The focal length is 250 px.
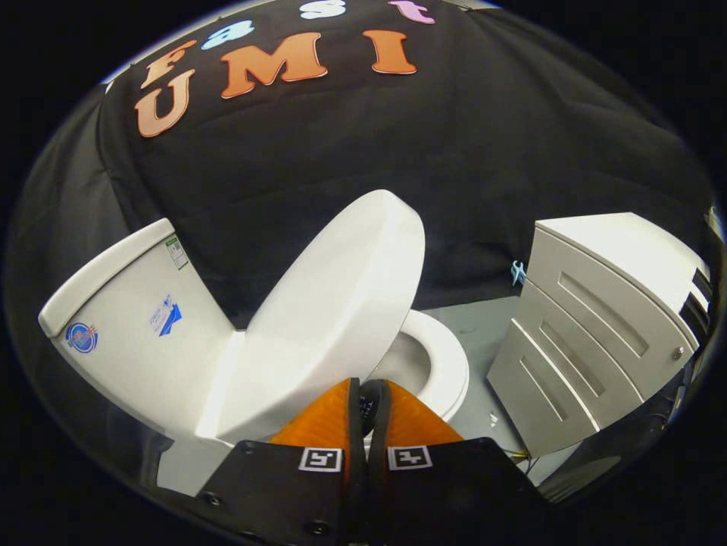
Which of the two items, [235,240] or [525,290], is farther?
[235,240]

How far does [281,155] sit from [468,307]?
1025mm

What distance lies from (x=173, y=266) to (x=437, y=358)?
51.7 centimetres

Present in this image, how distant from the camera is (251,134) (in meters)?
0.69

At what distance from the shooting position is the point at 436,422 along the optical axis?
0.09 meters

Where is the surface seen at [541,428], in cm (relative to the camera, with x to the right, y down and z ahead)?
(44.5, 43.8, 37.0)

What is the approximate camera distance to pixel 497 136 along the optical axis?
76.6cm

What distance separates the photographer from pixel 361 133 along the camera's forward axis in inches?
29.22

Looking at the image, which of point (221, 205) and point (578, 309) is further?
point (221, 205)

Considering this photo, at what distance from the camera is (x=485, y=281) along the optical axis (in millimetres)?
1132

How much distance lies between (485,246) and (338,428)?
1138 millimetres

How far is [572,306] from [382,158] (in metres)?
0.78

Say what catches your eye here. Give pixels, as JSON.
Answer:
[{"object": "cistern", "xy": [132, 334]}, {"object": "white toilet lid", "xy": [329, 318]}, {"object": "seat ring", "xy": [453, 364]}]

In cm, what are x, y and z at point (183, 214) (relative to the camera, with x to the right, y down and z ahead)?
(-75.5, -29.0, 81.9)

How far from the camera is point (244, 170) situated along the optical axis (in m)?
0.76

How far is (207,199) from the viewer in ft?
2.62

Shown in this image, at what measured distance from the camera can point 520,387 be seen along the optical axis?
476 mm

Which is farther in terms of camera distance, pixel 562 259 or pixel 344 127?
pixel 344 127
